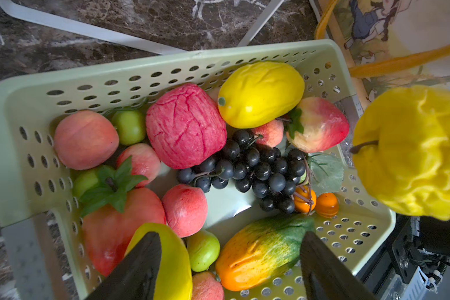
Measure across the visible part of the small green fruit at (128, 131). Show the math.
True span ≈ 2.7 cm
Opposite edges: (127, 111), (129, 145)
Apparent span = sqrt((129 - 127)^2 + (145 - 111)^2) = 34 px
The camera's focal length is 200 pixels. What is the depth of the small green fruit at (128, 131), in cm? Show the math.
Depth = focal length * true span / apparent span = 200 * 2.7 / 34 = 15.9 cm
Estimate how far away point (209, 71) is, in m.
0.17
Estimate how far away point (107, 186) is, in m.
0.14
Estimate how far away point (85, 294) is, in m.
0.12
